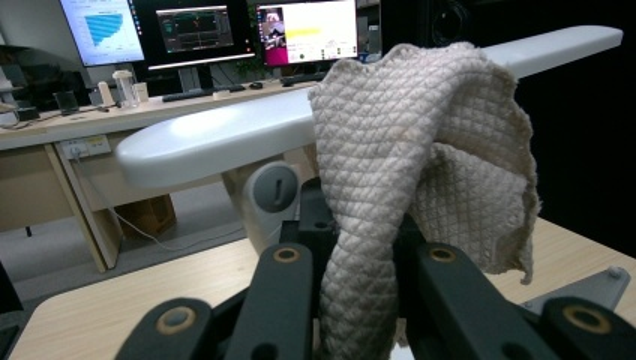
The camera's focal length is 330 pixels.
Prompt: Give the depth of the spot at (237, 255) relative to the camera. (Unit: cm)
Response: Somewhere near 55 centimeters.

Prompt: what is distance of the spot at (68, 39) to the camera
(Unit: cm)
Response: 386 centimeters from the camera.

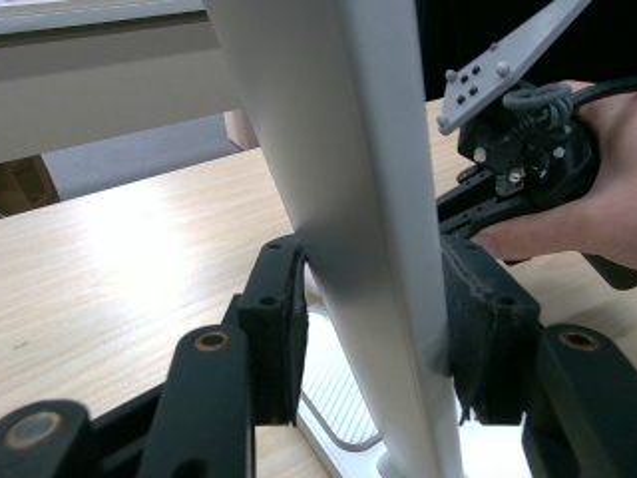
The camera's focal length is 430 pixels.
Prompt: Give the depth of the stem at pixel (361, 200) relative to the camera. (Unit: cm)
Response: Somewhere near 6 centimeters.

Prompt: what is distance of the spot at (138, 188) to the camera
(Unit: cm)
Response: 47 centimeters from the camera.

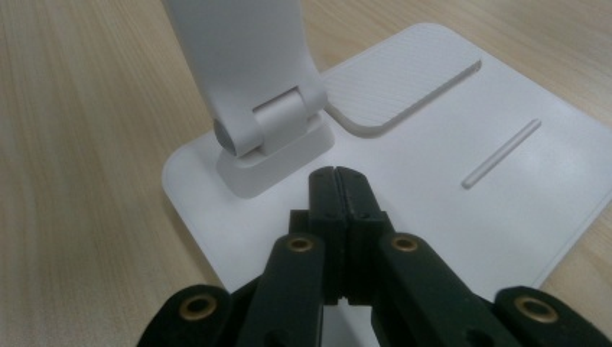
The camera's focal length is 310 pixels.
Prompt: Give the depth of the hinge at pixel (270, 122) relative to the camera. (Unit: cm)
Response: Somewhere near 10 centimeters.

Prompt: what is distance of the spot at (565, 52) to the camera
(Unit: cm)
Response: 20 centimeters from the camera.

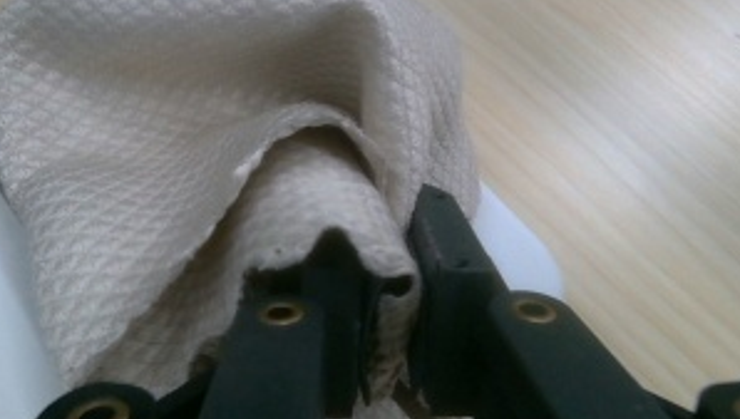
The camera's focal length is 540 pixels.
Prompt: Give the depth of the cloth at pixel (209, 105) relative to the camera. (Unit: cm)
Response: Somewhere near 9 centimeters.

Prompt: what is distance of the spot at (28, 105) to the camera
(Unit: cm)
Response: 9 centimeters from the camera.

